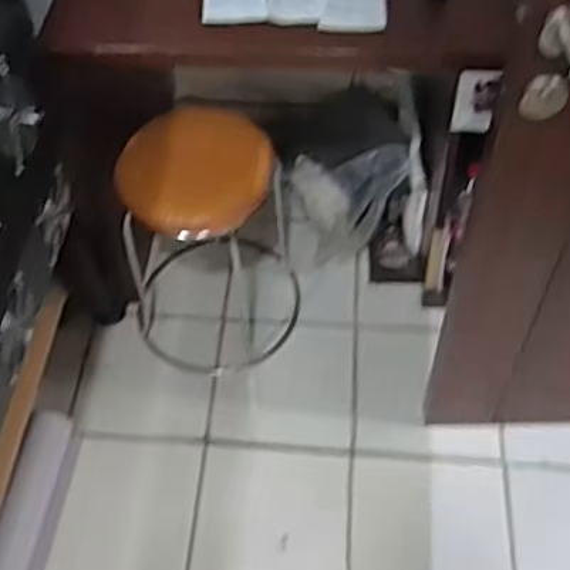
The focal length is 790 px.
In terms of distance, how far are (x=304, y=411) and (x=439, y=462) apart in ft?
0.995

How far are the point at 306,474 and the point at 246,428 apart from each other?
0.160 metres

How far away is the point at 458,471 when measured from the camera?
1607mm

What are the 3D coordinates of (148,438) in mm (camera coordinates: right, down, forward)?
(-288, 320, 1677)

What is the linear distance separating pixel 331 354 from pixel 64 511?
659 mm

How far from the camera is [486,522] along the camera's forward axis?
5.101ft

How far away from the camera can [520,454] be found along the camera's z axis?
164.4cm

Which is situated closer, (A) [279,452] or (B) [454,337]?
(B) [454,337]

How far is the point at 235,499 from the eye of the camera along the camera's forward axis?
5.298ft

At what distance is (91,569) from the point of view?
1.527 m

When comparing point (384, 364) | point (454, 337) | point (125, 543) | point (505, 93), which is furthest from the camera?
point (384, 364)

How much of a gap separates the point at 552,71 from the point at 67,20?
0.833m

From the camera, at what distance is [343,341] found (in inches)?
71.65

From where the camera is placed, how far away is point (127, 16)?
1.328m

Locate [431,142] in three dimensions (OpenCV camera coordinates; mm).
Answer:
(322, -315, 1754)

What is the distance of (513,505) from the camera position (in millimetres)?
1622

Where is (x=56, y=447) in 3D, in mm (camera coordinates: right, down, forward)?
(-473, 332, 1640)

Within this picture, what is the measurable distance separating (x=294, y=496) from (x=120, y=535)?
13.79 inches

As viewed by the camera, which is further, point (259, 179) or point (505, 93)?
point (259, 179)

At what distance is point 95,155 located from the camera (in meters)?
1.760

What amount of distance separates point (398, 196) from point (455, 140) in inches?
14.88

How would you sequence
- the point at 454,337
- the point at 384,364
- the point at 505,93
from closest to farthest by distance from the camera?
the point at 505,93
the point at 454,337
the point at 384,364
